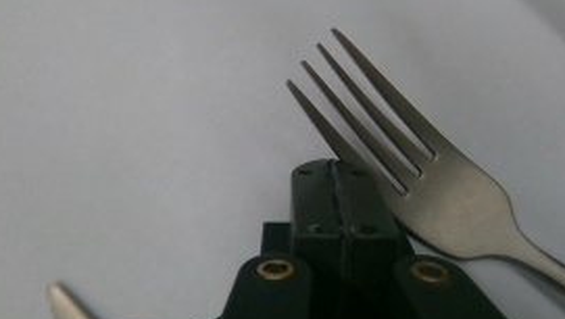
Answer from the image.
Tell me the distance from the camera to point column 455, row 55.
Options: 11.8 centimetres | 8.2 centimetres
-> 11.8 centimetres
From the camera's point of view, is the fork at column 424, row 186 or point column 340, row 301 farther away?
Options: the fork at column 424, row 186 | point column 340, row 301
-> the fork at column 424, row 186
Not the pixel distance, the real one: how far is the fork at column 424, row 186 from point column 11, row 242?
Options: 10.4 centimetres | 5.5 centimetres
-> 10.4 centimetres
Point column 511, row 257 is how far from the camera?
Options: 20.4 centimetres | 10.2 centimetres | 28.8 centimetres | 14.4 centimetres
-> 10.2 centimetres
Distance of point column 424, row 5 from camera < 9.7 centimetres?
Options: No | Yes
-> No
point column 11, row 242 further than 5.6 centimetres from cam
Options: No | Yes
-> Yes
How far is point column 213, row 144 from where the picture was taken?
Options: 11.8 centimetres | 25.2 centimetres
-> 11.8 centimetres
